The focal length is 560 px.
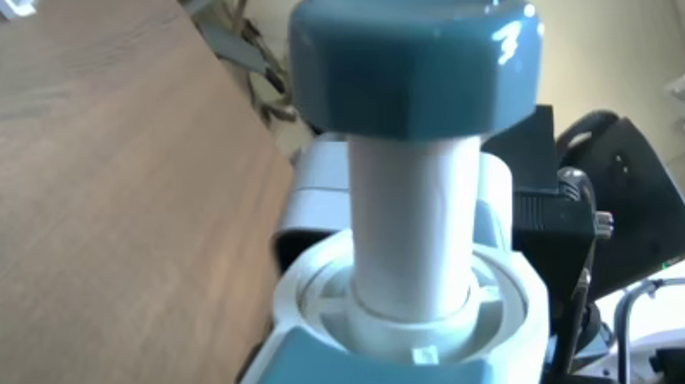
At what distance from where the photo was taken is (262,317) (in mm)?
656

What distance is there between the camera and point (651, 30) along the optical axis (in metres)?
3.294

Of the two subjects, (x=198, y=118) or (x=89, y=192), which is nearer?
(x=89, y=192)

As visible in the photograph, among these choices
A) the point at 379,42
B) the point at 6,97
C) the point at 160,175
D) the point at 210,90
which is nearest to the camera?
the point at 379,42

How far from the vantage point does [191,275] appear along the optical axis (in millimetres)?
572

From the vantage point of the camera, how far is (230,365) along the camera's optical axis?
558 millimetres

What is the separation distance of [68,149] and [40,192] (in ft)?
0.210

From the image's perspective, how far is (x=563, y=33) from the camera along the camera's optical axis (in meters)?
3.301

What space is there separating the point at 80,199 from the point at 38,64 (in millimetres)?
135

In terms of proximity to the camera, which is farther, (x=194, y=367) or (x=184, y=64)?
(x=184, y=64)

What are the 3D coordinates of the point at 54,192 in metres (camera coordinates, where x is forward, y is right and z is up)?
(0.463, -0.228, -0.001)

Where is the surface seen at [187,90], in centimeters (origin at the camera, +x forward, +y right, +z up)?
(75.6, -20.2, 13.3)

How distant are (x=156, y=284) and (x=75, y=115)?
17.2 cm

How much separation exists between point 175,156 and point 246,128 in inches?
9.23

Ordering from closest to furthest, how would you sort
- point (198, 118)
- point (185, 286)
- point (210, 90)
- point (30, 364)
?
point (30, 364)
point (185, 286)
point (198, 118)
point (210, 90)

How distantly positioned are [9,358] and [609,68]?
366.9cm

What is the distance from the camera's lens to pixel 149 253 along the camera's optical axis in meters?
0.530

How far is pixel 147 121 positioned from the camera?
0.634 metres

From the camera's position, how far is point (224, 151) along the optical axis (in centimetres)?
77.0

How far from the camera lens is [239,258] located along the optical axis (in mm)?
674

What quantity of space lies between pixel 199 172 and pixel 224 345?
218mm

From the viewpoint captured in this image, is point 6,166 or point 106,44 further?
point 106,44

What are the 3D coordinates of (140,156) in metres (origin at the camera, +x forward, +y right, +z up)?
(0.593, -0.205, 0.036)
